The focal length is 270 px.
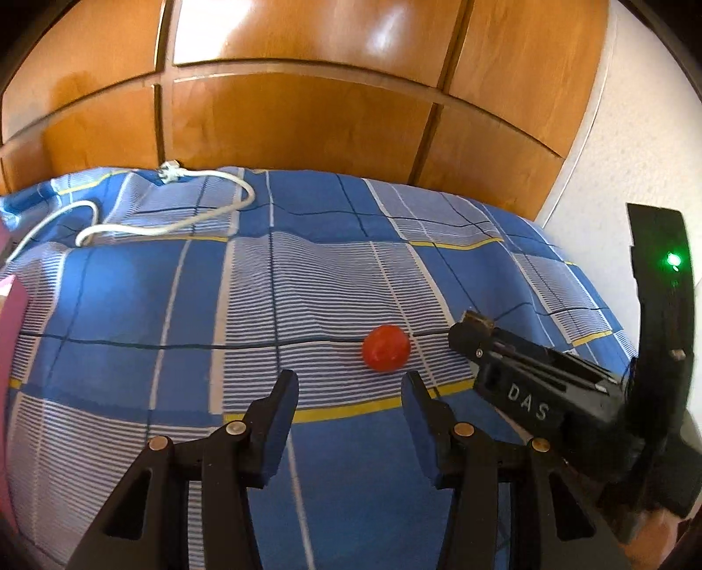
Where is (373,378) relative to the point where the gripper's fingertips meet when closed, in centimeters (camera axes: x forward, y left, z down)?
(3.0, -1.5, 1.0)

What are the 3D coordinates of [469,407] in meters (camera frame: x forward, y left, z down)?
(0.157, -0.080, 0.068)

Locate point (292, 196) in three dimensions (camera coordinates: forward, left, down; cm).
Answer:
(28.0, 6.3, -12.1)

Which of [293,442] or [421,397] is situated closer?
[421,397]

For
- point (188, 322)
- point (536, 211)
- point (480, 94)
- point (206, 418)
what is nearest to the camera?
point (206, 418)

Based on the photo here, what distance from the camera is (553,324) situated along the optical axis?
23.9cm

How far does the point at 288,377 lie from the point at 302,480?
5.6cm

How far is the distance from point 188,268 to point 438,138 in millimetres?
396

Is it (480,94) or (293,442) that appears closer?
(293,442)

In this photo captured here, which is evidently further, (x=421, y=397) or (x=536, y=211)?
(x=536, y=211)

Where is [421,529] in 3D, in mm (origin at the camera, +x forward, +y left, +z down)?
(99, -37, 115)

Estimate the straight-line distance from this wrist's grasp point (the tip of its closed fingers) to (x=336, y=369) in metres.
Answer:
0.029

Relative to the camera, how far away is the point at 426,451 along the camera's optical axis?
73 millimetres

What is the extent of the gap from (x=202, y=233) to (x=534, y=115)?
1.870 ft

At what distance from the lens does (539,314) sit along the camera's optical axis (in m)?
0.243

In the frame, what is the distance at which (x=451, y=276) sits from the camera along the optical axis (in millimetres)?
249

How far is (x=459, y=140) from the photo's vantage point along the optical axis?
1.173ft

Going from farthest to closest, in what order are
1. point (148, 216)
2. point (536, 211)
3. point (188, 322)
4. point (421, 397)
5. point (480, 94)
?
1. point (536, 211)
2. point (480, 94)
3. point (148, 216)
4. point (188, 322)
5. point (421, 397)

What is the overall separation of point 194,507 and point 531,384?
0.157 metres

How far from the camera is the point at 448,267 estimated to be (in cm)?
25.8

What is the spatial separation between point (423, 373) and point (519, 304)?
130 millimetres

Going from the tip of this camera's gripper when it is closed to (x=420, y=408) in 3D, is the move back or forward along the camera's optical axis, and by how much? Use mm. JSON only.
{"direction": "back", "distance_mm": 44}

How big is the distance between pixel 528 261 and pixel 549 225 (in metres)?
0.334

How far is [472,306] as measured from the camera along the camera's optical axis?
22.7 cm

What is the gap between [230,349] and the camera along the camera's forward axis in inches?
6.00

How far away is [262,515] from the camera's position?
0.093 m

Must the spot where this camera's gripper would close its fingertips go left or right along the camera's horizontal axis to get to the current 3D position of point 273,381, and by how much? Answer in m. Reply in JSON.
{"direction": "left", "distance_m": 0.043}
